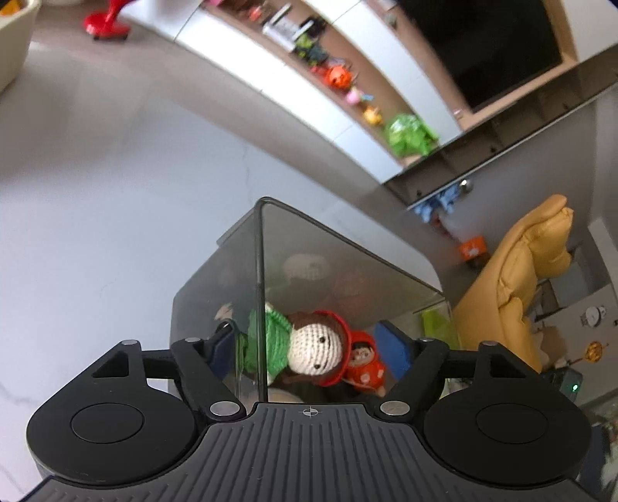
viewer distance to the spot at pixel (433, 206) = 2.468 m
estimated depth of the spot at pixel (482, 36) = 1.102 m
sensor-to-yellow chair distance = 0.944 m
